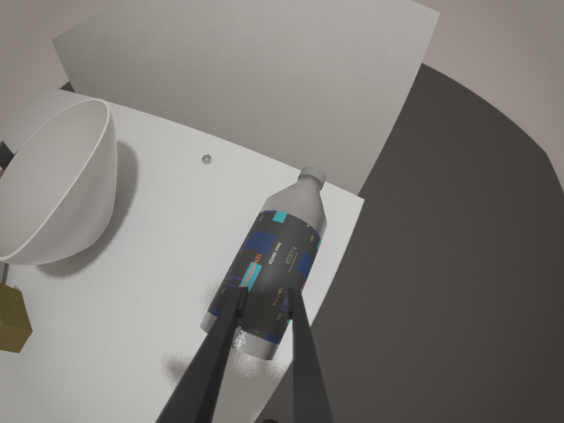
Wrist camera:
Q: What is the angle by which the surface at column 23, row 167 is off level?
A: 73°
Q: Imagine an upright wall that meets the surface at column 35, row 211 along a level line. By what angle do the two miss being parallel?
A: 31°
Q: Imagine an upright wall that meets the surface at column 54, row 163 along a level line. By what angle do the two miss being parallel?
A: 28°
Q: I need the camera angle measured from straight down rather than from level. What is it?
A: 30°
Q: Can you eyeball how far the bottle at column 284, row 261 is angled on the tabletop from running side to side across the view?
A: 67°
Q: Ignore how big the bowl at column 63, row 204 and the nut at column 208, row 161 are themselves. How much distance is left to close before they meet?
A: 12 cm
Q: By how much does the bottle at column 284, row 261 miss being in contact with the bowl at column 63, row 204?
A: 15 cm
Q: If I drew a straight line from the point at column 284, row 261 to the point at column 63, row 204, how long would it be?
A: 20 cm
